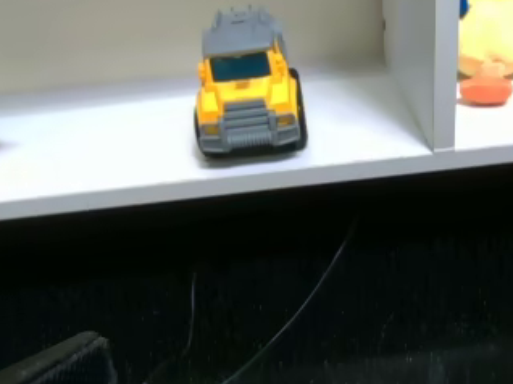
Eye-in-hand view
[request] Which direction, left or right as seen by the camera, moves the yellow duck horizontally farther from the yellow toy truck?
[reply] Right
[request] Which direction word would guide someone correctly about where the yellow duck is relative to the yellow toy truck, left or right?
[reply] Right
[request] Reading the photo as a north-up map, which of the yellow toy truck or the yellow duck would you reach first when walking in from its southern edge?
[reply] The yellow toy truck
